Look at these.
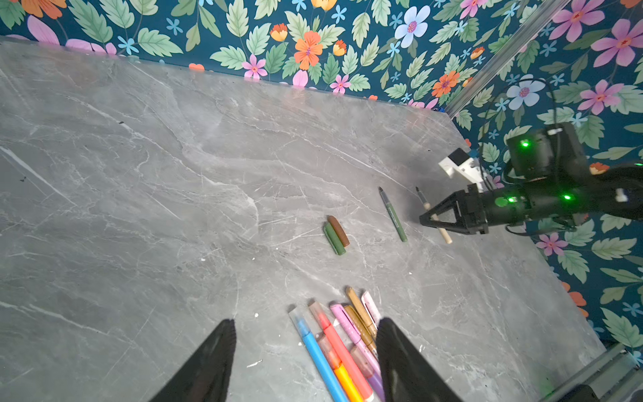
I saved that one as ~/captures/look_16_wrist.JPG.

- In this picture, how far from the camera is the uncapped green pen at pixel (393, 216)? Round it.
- 0.47 m from the camera.
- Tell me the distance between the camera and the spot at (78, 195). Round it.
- It's about 0.31 m away.
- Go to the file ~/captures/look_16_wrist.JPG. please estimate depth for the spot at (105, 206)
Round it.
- It's about 0.31 m away.
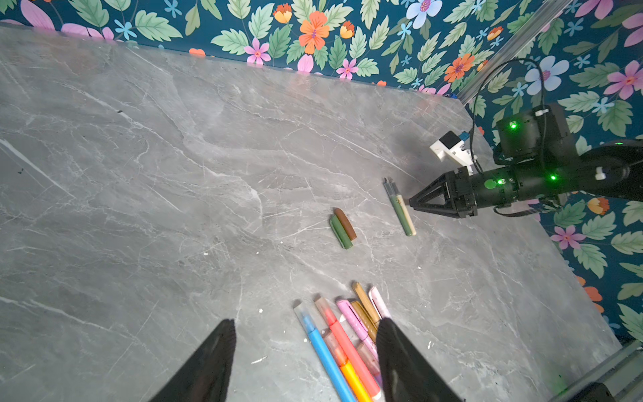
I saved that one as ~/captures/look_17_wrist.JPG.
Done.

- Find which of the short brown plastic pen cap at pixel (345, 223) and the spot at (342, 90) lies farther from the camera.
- The spot at (342, 90) is the more distant one.
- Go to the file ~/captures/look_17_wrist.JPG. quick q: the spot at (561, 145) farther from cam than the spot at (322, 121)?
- no
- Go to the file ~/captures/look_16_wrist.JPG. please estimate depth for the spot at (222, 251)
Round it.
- The depth is 0.33 m.
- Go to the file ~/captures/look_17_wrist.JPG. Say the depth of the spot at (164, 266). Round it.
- 0.29 m or so.
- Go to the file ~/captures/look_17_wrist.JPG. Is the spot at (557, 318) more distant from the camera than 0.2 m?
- yes
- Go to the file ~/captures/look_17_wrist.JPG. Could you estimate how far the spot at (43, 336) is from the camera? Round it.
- Depth: 0.23 m.
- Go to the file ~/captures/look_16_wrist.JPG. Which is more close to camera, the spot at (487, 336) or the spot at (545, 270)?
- The spot at (487, 336) sits closer.
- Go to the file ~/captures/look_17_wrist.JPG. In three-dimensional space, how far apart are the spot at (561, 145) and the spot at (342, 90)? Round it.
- Approximately 0.43 m.
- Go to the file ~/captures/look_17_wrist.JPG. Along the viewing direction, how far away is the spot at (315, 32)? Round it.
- It's about 0.52 m away.
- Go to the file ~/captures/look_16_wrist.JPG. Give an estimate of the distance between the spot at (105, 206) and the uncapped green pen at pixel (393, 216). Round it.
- About 0.49 m.
